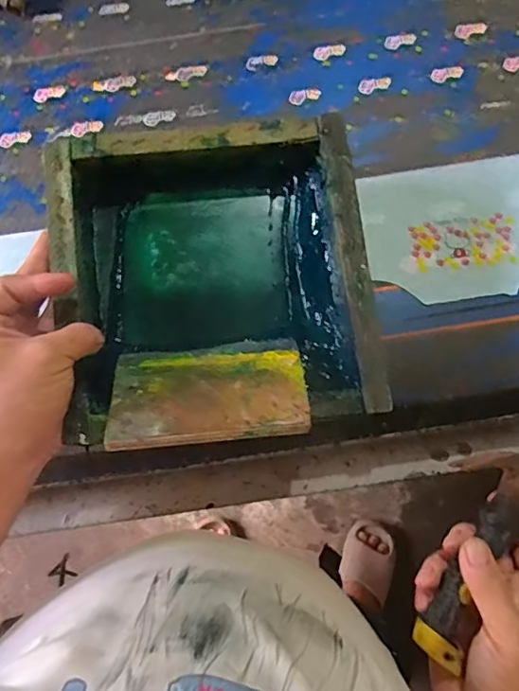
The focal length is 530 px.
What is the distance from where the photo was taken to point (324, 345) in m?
0.440

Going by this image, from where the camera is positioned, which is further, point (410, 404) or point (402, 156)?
point (402, 156)

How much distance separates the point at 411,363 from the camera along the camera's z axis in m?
0.468

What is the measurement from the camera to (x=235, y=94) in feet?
1.840

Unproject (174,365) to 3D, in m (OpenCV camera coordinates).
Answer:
(-0.067, 0.016, 0.416)

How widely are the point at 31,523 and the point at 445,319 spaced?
41.1 centimetres

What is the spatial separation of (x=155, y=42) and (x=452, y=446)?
20.58 inches

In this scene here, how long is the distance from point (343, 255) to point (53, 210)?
236 millimetres

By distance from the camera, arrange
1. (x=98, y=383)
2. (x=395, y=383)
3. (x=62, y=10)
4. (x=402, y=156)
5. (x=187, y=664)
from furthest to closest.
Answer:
(x=62, y=10), (x=402, y=156), (x=395, y=383), (x=98, y=383), (x=187, y=664)

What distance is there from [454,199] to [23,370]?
0.415 meters

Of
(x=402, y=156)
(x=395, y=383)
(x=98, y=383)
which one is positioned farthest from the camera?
(x=402, y=156)

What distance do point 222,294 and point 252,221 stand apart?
0.241ft

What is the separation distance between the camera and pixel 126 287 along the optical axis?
0.459 metres

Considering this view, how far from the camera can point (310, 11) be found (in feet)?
1.931

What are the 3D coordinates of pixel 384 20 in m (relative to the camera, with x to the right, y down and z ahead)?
(0.136, -0.356, 0.578)

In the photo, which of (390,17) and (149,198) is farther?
(390,17)

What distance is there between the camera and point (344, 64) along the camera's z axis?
1.858ft

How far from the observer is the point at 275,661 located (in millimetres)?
295

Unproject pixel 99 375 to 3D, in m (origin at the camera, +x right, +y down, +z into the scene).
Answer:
(-0.129, 0.024, 0.426)

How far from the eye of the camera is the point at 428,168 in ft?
1.727

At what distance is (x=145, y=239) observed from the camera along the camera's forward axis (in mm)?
471

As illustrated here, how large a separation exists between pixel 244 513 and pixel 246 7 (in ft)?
3.714

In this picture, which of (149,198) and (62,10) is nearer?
(149,198)
